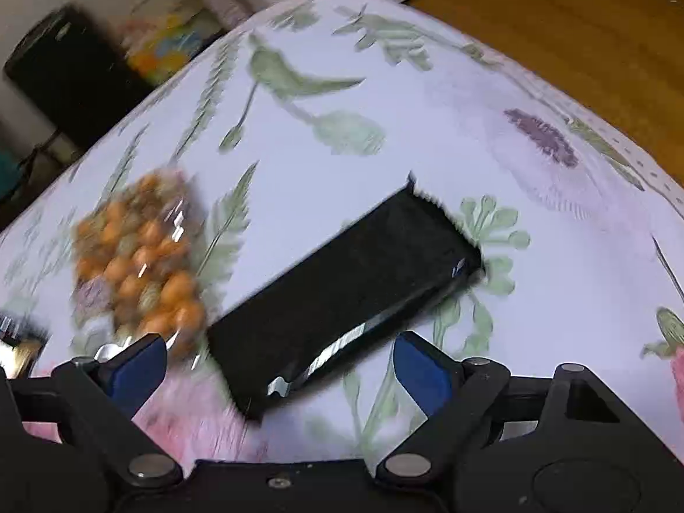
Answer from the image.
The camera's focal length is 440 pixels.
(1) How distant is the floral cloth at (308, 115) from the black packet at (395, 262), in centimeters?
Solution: 14.2
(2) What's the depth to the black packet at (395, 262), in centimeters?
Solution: 16.6
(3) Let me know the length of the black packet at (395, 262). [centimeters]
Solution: 11.2
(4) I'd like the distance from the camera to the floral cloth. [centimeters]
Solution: 27.2
